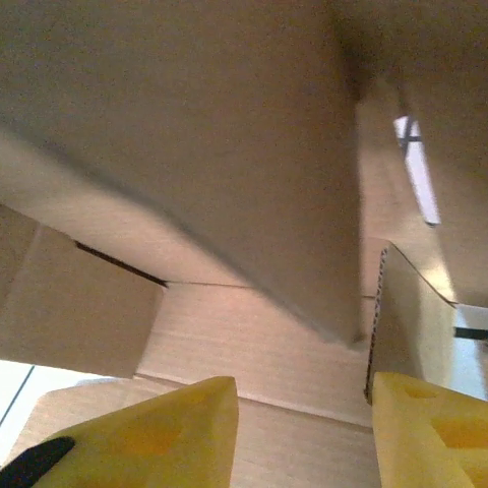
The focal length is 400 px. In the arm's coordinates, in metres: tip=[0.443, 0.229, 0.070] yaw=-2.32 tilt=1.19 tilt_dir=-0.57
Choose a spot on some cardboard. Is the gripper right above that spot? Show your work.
Cardboard: pixel (287, 447)
Going straight down, the gripper lands at: (375, 449)
Error right in the image ≈ -0.033 m
Error up in the image ≈ 0.003 m
Image right, in the arm's axes = (cos(yaw), sin(yaw)) = (cos(-2.32), sin(-2.32)) = (-0.681, -0.732)
Image up, in the arm's axes = (-sin(yaw), cos(yaw)) = (0.732, -0.681)
Move = error right × image right + error up × image up = -0.033 × (-0.681, -0.732) + 0.003 × (0.732, -0.681) = (0.025, 0.022) m
Goal = tip + move = (0.443, 0.229) + (0.025, 0.022) = (0.468, 0.251) m
Distance to move = √(0.025² + 0.022²) = 0.033 m
Lined up (within 0.02 m)? 0.033 ≥ 0.02, so no
